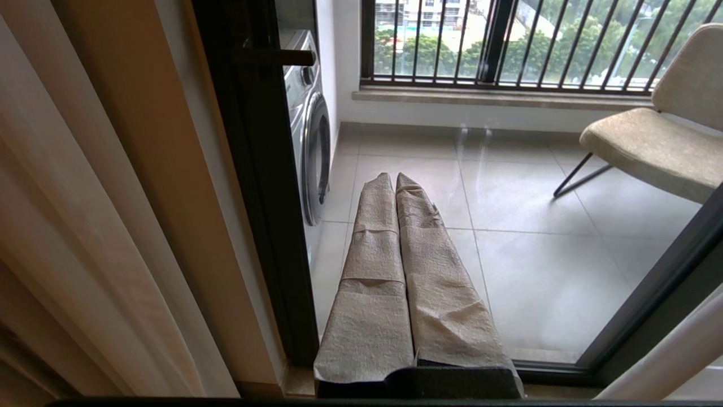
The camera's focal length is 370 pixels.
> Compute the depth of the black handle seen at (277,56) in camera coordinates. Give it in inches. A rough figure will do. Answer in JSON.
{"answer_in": 19}
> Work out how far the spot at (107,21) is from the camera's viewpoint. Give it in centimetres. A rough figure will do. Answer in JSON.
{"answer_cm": 44}
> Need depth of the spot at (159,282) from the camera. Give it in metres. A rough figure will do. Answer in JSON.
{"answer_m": 0.63}
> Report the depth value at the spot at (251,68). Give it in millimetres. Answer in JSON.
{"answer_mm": 537}
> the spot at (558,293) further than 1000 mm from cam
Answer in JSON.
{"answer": true}
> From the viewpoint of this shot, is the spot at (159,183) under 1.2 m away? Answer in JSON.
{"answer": true}
